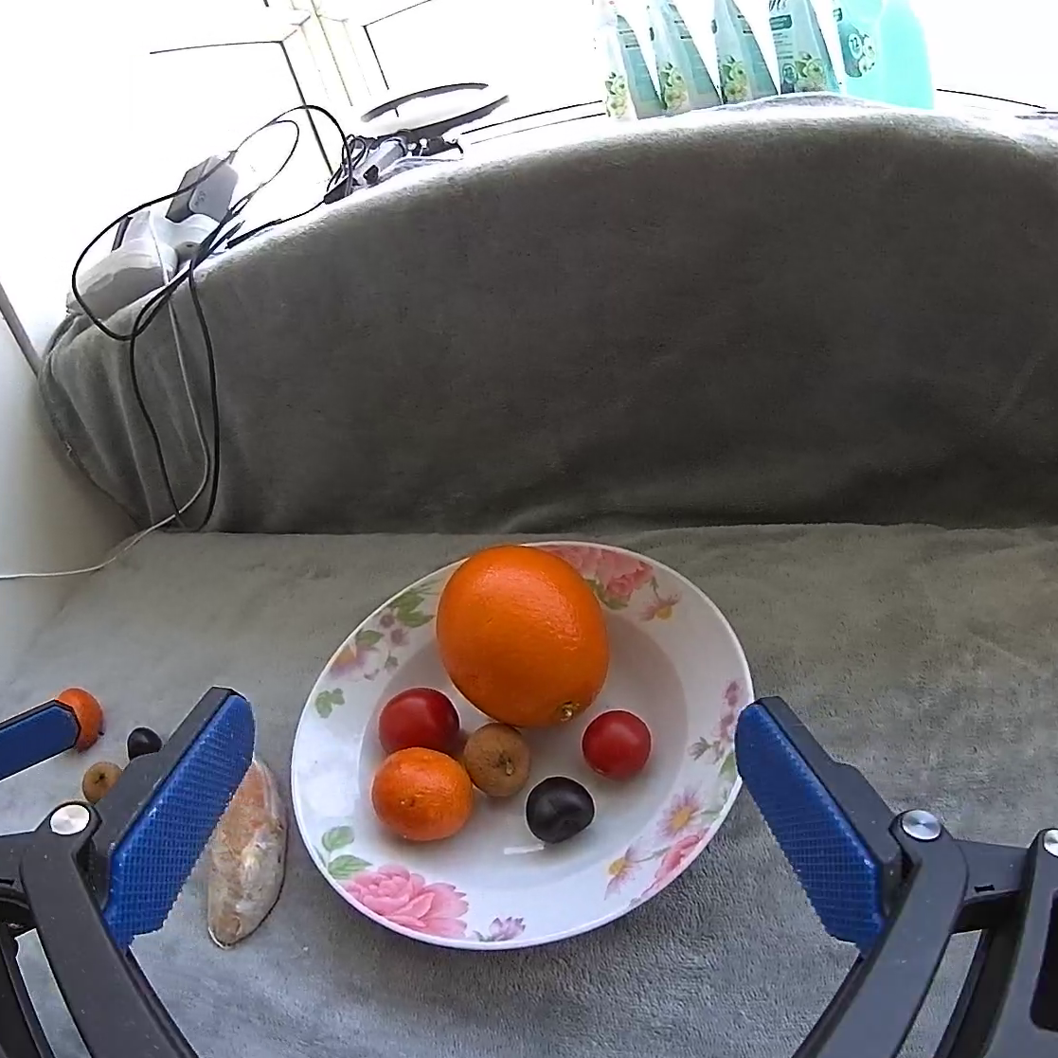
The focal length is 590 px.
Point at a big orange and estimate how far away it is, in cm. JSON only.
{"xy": [521, 628], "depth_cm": 19.7}
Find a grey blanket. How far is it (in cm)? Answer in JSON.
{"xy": [815, 307], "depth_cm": 21.4}
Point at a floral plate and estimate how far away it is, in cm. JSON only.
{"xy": [484, 888], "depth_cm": 16.9}
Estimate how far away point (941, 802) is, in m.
0.14
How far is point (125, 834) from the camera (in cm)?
6.2
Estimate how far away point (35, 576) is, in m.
0.42
